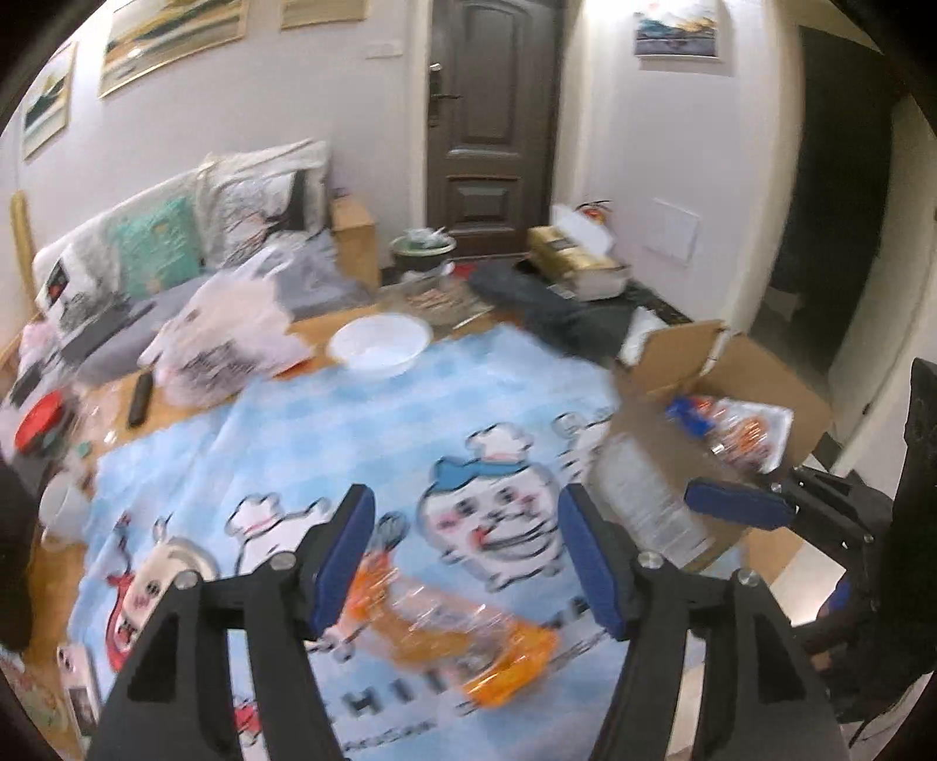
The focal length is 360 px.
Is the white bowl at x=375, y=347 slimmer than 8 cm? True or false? false
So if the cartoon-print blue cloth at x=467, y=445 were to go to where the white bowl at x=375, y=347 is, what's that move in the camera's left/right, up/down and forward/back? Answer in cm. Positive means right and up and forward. (-13.6, 12.7, 12.2)
